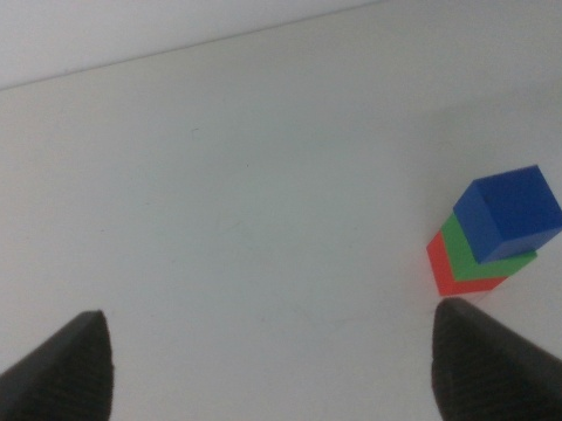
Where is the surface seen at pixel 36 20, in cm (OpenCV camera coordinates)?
(-25.0, -19.5, 53.6)

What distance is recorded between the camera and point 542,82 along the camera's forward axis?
613 mm

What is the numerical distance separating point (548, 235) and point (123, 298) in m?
0.37

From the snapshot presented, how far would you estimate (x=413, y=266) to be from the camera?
51.8 centimetres

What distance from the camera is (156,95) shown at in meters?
0.61

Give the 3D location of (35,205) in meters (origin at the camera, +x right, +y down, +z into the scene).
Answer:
(-0.259, -0.006, 0.551)

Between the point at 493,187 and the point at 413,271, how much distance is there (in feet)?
0.51

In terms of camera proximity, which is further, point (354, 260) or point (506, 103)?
point (506, 103)

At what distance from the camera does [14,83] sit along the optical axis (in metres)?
0.60

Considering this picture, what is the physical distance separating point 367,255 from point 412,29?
0.30 meters

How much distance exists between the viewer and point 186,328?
49.5cm

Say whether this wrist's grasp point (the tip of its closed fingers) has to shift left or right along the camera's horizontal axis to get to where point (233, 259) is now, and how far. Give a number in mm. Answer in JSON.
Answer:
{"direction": "left", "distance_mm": 46}

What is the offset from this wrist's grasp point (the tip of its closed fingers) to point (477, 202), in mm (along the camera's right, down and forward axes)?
(142, -37, 270)

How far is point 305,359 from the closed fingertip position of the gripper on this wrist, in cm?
37.8

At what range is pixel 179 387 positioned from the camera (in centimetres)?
47.3

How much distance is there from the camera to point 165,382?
47.4cm

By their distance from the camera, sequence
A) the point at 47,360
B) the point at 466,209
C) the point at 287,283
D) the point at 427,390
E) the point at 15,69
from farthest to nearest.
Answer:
the point at 15,69, the point at 287,283, the point at 427,390, the point at 466,209, the point at 47,360

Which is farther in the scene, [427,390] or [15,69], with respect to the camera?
[15,69]

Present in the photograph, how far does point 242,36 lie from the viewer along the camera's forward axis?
649 millimetres

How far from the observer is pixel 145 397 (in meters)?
0.47

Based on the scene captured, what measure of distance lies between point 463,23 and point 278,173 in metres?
0.30

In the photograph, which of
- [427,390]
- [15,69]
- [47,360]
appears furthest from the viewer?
[15,69]

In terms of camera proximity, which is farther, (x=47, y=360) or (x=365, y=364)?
(x=365, y=364)

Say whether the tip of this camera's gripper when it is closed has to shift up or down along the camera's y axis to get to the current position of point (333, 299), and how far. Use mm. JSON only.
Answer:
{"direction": "down", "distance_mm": 54}

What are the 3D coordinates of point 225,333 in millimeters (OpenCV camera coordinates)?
(-52, 115, 492)

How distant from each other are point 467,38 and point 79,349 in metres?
0.64

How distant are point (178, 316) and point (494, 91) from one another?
42.4cm
